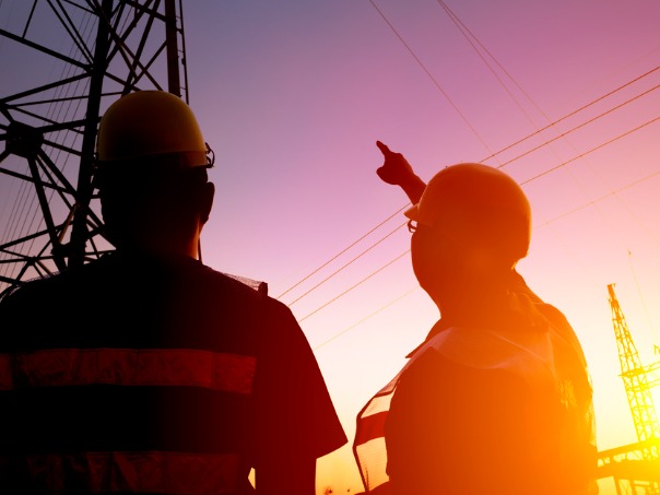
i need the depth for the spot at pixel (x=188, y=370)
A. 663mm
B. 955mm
B
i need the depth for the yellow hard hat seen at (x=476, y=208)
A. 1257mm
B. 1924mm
A
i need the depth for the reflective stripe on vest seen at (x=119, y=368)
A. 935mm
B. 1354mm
A
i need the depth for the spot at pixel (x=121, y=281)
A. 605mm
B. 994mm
B
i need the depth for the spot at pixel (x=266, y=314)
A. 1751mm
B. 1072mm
B
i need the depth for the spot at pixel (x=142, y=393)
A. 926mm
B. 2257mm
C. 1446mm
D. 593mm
A
